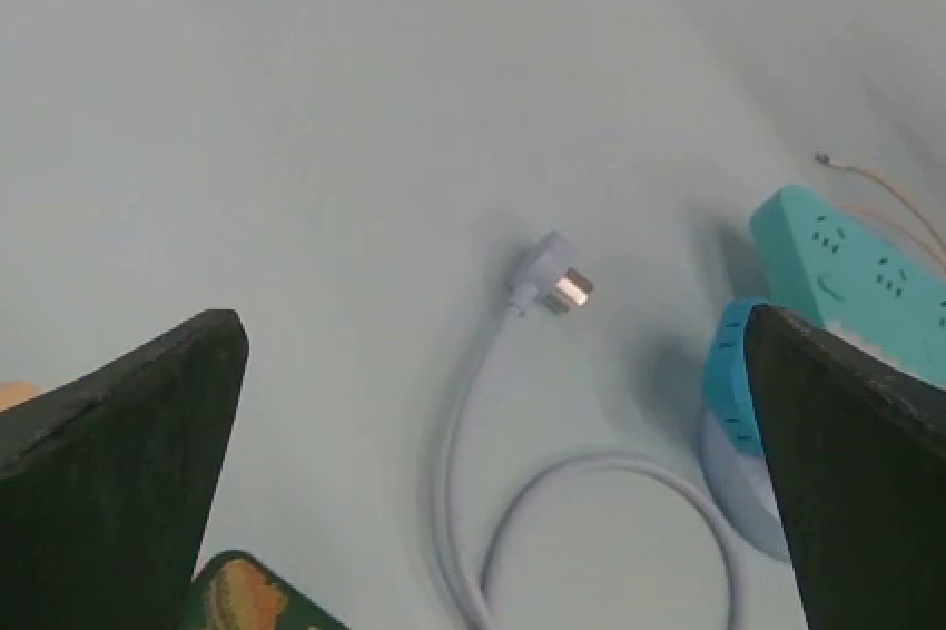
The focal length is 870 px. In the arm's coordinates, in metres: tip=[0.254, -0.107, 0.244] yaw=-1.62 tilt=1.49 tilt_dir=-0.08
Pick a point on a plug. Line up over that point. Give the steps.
Plug: at (546, 274)
Where the gripper would land: (288, 578)
Gap right in the image ~ 0.106 m
Gap up in the image ~ 0.148 m
Image right, in the arm's axes = (cos(yaw), sin(yaw)) = (cos(-1.62), sin(-1.62)) = (-0.049, -0.999)
Image up, in the arm's axes = (-sin(yaw), cos(yaw)) = (0.999, -0.049)
Move = gap right * image right + gap up * image up = 0.106 * (-0.049, -0.999) + 0.148 * (0.999, -0.049) = (0.143, -0.113) m
Target = tip + move = (0.254, -0.107) + (0.143, -0.113) = (0.397, -0.220) m
Distance to move = sqrt(0.143**2 + (-0.113)**2) = 0.182 m
Lined up before moving (within 0.02 m)? 0.182 >= 0.02, so no
